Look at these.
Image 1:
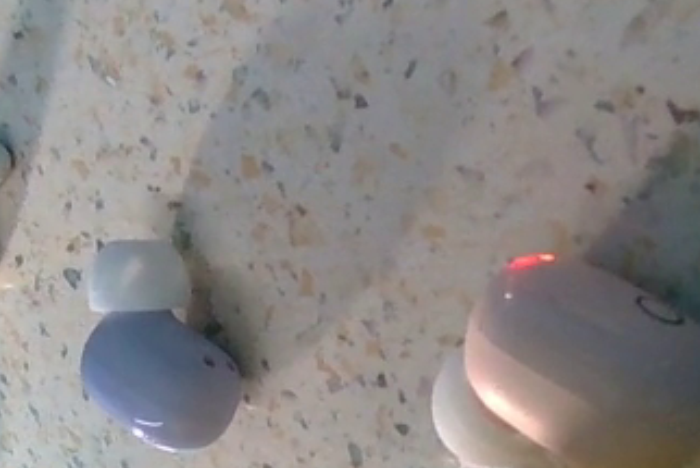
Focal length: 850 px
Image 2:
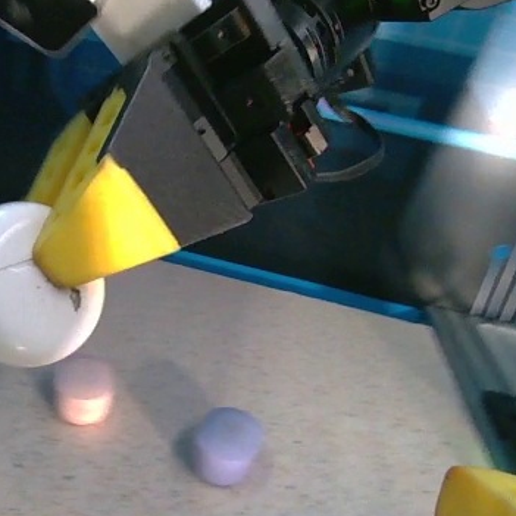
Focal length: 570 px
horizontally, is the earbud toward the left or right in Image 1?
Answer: Left
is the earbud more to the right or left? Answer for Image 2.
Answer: Left
